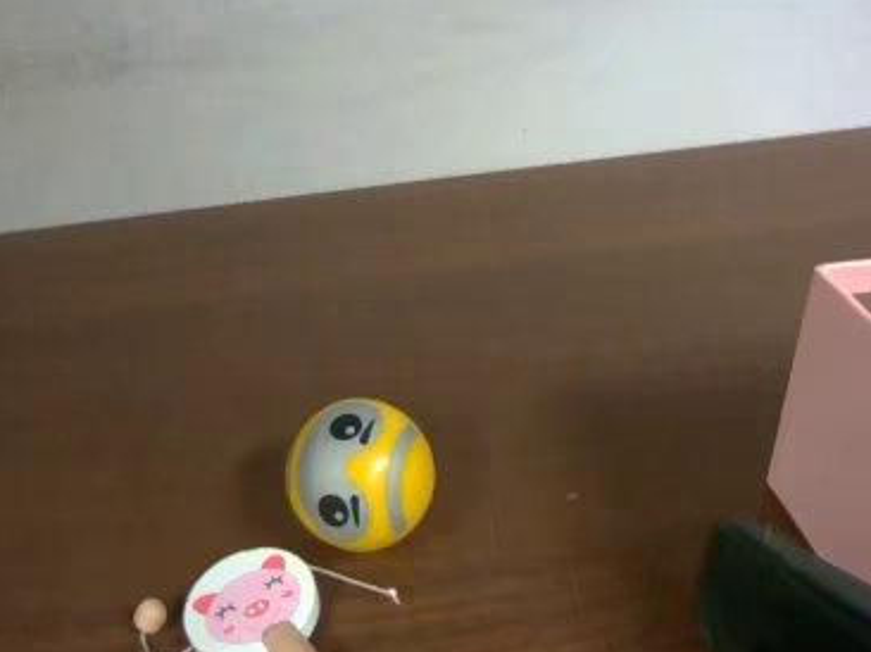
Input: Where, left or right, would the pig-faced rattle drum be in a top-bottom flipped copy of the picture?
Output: left
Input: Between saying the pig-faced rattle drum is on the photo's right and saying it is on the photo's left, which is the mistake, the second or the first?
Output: the first
